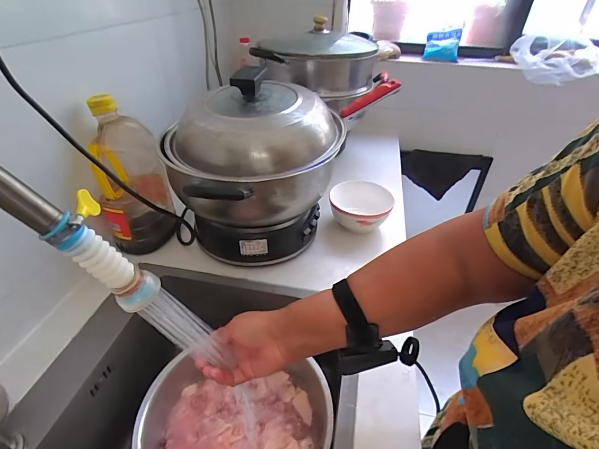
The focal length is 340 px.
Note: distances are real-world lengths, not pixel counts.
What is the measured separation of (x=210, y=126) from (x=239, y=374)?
34.9 centimetres

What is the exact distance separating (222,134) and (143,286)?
26.1cm

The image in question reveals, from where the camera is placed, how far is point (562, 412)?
0.630 ft

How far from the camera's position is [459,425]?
0.33 metres

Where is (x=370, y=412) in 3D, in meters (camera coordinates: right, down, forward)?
(0.093, 0.248, 0.447)

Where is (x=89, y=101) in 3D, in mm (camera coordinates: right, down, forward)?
(-315, -185, 512)

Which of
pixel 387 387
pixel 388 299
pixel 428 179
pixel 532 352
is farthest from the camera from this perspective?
pixel 428 179

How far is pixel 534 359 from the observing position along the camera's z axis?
225 millimetres

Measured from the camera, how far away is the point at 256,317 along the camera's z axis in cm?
40.5

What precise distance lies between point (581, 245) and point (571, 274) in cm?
2.2

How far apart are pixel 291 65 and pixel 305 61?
3.1 cm

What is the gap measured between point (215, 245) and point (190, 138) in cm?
19.9

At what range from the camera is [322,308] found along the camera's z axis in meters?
0.39

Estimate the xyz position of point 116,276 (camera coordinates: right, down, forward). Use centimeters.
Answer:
(-16.3, 4.6, 30.2)

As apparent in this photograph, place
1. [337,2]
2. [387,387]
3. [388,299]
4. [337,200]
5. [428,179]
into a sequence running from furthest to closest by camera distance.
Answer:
1. [428,179]
2. [337,2]
3. [337,200]
4. [387,387]
5. [388,299]

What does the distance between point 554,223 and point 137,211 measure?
22.89 inches

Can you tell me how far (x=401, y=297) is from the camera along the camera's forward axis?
0.36 metres

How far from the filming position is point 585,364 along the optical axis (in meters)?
0.19

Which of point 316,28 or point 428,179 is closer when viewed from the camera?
point 316,28

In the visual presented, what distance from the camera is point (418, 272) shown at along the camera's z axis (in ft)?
1.17

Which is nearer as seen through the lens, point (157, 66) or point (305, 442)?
point (305, 442)

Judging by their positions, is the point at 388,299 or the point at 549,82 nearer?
the point at 388,299

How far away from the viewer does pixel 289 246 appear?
2.075 ft
